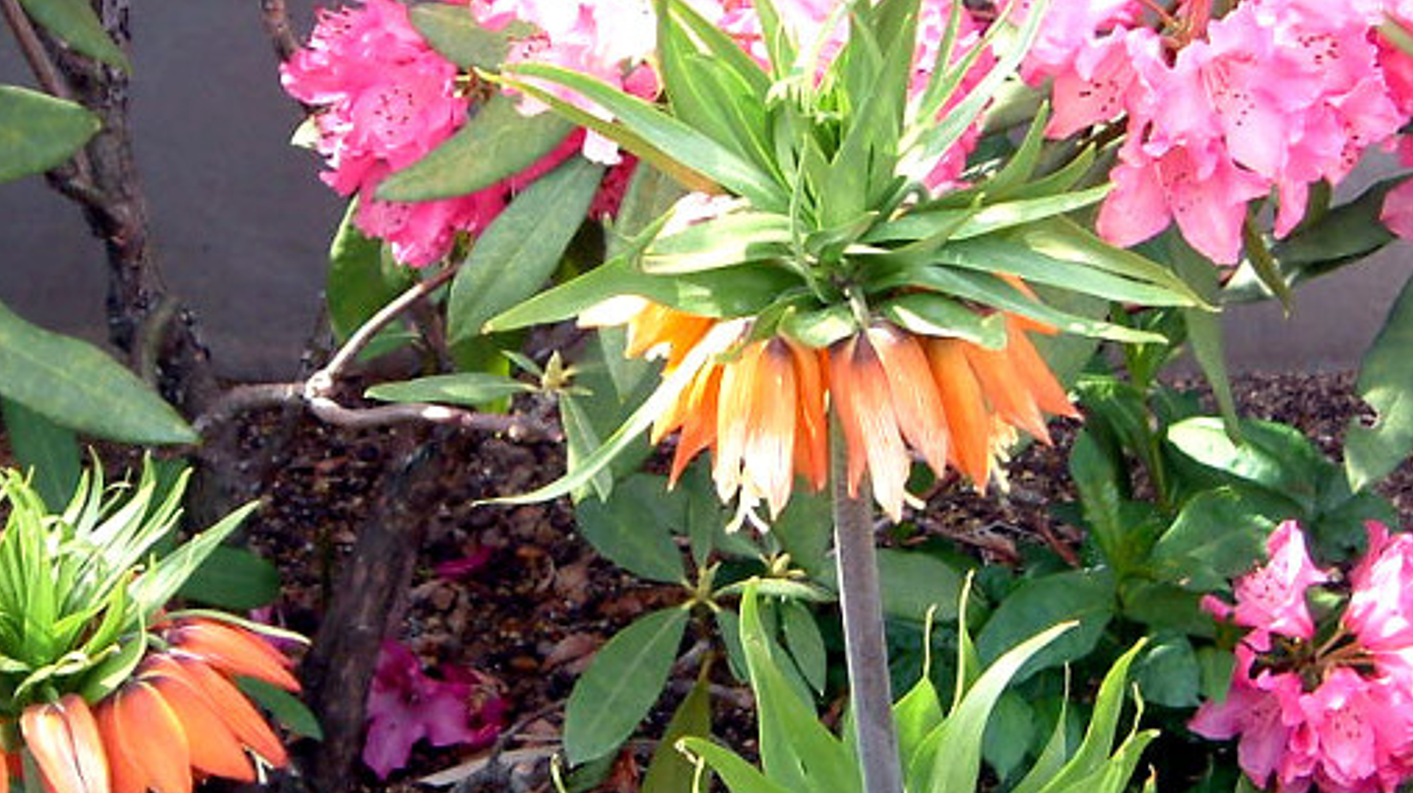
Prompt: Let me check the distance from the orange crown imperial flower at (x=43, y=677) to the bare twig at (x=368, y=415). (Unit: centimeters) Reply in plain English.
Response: Straight line: 36.0cm.

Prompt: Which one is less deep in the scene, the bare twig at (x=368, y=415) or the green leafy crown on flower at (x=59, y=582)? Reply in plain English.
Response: The green leafy crown on flower, I think.

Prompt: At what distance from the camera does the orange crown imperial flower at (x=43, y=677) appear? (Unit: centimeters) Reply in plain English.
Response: I'd say 102.9cm.

